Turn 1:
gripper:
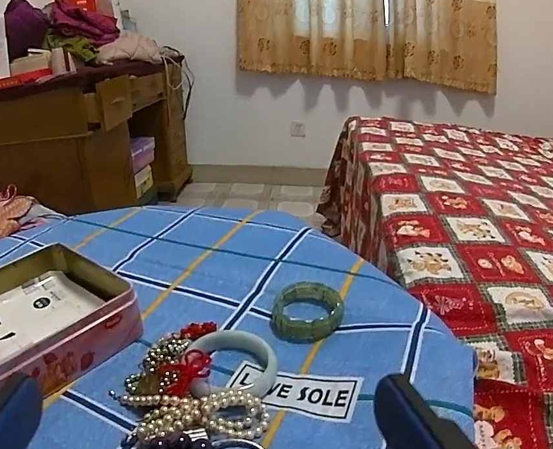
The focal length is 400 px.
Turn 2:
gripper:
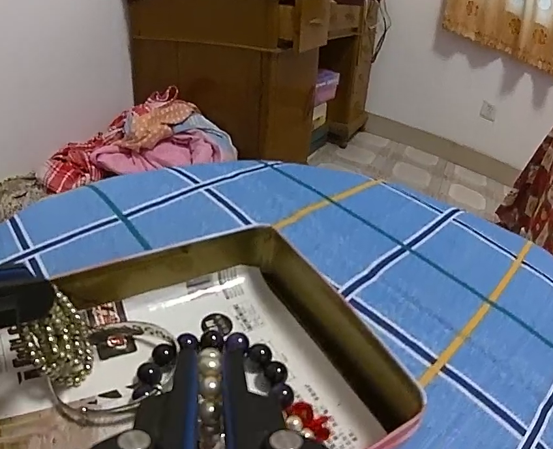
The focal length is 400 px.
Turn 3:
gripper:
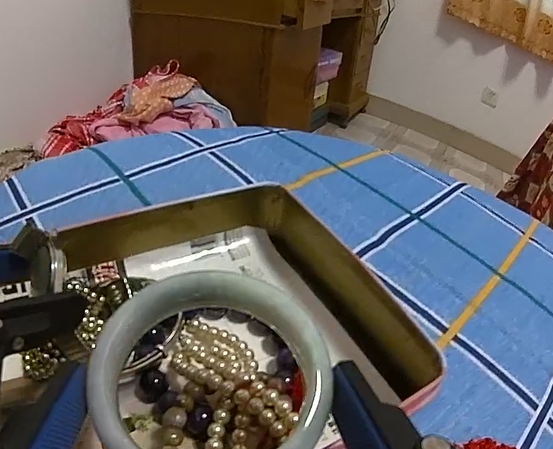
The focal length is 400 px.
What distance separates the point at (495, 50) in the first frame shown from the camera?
Around 1.90 m
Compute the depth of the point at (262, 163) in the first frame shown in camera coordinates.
Around 2.43 m
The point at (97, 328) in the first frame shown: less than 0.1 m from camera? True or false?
False
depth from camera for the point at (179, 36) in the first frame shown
Around 2.10 m
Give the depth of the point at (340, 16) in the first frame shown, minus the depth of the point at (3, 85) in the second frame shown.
1.06 m
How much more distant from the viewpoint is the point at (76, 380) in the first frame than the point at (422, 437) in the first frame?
Around 0.19 m
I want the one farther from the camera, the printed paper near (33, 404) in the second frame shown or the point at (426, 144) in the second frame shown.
The point at (426, 144) in the second frame shown
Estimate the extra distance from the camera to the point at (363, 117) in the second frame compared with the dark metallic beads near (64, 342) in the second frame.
Around 1.98 m
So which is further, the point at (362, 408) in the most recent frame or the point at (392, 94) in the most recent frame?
The point at (392, 94) in the most recent frame
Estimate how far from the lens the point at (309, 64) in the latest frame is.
Around 1.27 m
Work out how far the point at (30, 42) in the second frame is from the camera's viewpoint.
Around 0.91 m
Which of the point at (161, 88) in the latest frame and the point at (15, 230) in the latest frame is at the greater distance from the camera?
The point at (161, 88) in the latest frame
